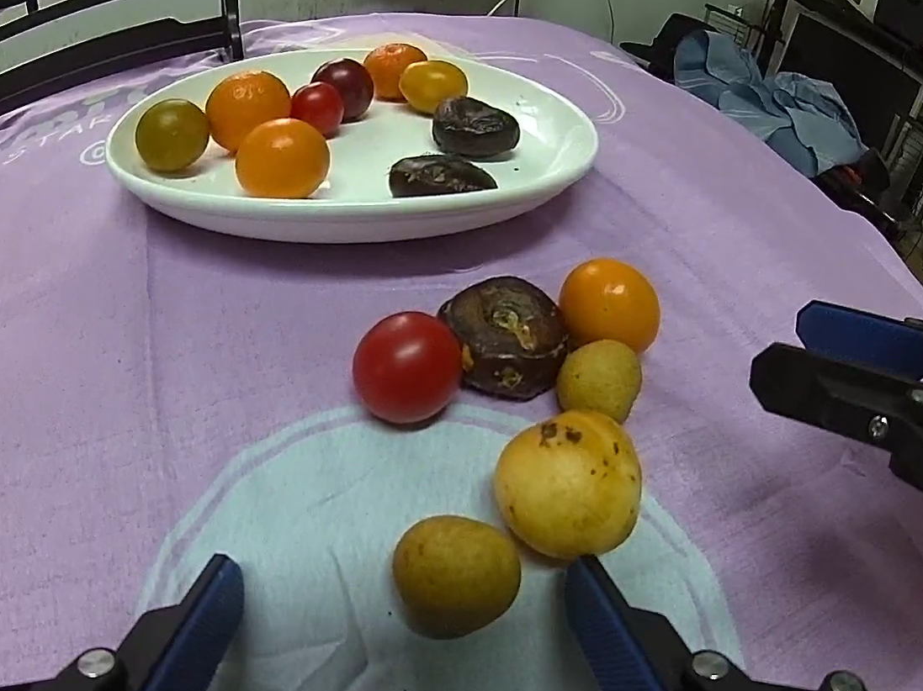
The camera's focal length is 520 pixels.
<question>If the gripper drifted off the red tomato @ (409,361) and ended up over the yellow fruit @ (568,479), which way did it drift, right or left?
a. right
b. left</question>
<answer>a.</answer>
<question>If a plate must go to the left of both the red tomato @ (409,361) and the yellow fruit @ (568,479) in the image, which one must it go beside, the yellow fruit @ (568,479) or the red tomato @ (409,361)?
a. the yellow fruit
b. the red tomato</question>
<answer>b.</answer>
